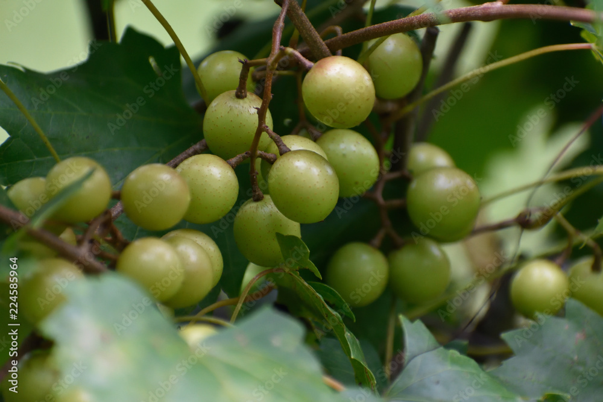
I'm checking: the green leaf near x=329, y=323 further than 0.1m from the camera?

yep

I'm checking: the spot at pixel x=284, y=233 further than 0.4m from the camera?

nope

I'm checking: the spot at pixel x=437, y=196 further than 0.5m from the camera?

nope

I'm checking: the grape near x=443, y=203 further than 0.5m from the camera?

nope

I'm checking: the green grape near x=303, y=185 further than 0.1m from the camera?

yep

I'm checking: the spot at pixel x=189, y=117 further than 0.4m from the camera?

nope

